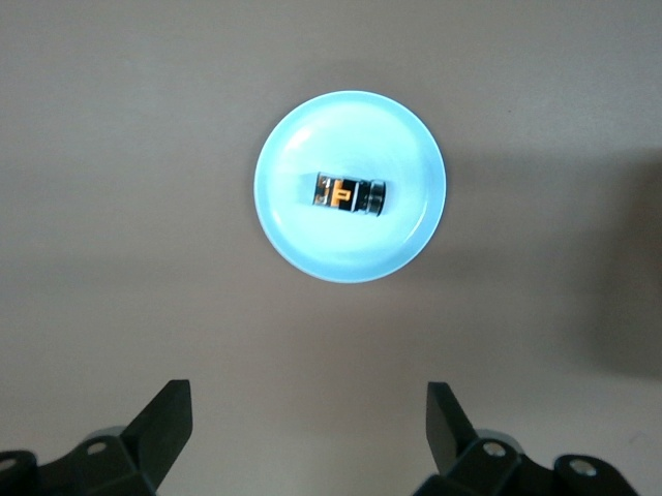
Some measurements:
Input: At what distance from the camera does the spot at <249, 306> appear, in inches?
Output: 17
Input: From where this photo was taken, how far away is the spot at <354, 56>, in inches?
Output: 15
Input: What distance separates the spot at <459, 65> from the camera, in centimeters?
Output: 38
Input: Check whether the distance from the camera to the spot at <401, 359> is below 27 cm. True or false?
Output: False
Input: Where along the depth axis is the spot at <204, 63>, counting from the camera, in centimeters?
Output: 38
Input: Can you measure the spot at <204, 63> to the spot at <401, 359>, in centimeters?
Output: 37
